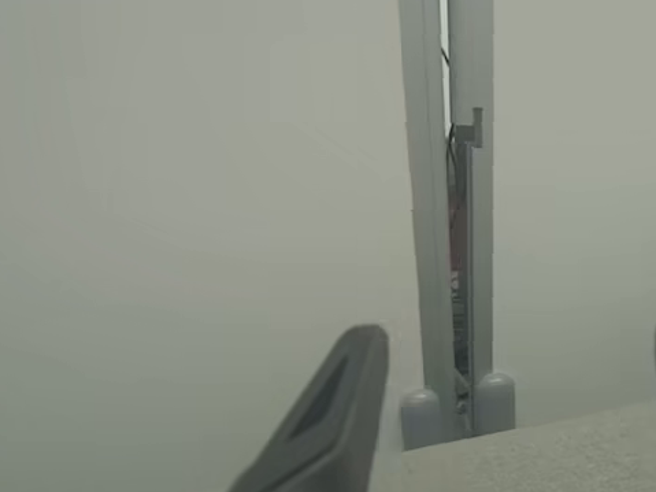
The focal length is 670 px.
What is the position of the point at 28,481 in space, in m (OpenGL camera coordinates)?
(-0.252, -0.206, -0.663)

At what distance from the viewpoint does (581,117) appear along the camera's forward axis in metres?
0.571

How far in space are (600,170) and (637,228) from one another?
73 millimetres

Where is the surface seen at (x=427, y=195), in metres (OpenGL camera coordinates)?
(0.086, 0.044, -0.590)

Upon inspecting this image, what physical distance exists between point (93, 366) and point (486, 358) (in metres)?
0.342

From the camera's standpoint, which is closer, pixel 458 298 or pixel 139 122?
pixel 139 122

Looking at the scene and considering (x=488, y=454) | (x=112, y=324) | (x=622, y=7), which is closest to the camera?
(x=488, y=454)

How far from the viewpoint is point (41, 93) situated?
1.824 feet

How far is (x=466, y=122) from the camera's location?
57.5cm

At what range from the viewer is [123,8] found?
1.761ft

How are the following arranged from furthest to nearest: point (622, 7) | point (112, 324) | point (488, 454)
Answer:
point (112, 324)
point (622, 7)
point (488, 454)

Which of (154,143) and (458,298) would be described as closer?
(154,143)

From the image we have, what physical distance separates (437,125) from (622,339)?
296 millimetres

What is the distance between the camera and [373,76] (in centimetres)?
55.4

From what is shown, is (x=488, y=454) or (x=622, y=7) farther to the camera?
(x=622, y=7)

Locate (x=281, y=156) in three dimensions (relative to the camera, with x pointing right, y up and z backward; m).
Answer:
(-0.033, 0.070, -0.574)

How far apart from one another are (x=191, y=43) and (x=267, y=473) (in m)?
0.504

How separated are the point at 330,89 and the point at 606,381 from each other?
0.403 metres

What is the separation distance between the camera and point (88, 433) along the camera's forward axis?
25.57 inches

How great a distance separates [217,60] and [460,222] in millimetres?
232

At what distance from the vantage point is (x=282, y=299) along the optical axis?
614mm

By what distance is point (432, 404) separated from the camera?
0.655 m

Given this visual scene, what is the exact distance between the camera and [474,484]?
332 mm
